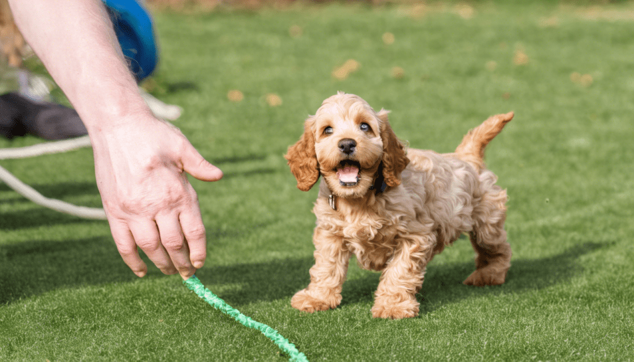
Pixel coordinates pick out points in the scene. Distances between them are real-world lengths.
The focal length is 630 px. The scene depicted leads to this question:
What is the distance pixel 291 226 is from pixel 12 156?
98.2 inches

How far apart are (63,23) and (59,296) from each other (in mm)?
2171

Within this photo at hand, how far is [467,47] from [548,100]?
3.00 metres

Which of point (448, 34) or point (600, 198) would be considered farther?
point (448, 34)

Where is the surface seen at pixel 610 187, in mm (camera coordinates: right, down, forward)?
(3160, 67, 6793)

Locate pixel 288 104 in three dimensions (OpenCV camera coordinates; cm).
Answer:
(-46, -124, 1028)

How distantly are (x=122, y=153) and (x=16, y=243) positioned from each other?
348 centimetres

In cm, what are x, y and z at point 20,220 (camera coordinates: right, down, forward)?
(-268, 36, 570)

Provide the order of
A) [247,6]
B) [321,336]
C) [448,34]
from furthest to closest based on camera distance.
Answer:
1. [247,6]
2. [448,34]
3. [321,336]

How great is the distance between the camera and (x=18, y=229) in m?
5.43

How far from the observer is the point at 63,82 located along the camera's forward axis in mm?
2188

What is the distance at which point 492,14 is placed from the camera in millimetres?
16469

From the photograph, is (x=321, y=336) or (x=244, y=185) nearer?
(x=321, y=336)

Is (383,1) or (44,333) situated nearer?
(44,333)

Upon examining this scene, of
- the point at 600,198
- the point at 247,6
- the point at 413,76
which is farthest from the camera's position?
the point at 247,6

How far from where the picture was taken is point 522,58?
11.8 m

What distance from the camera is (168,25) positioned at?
14477 mm

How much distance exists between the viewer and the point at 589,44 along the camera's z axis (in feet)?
42.1

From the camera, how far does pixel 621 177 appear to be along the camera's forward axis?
712 centimetres

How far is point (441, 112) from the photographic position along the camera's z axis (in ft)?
32.3

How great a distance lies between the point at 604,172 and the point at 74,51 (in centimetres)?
666

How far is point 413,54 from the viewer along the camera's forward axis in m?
12.6

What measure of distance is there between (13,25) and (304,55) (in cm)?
931
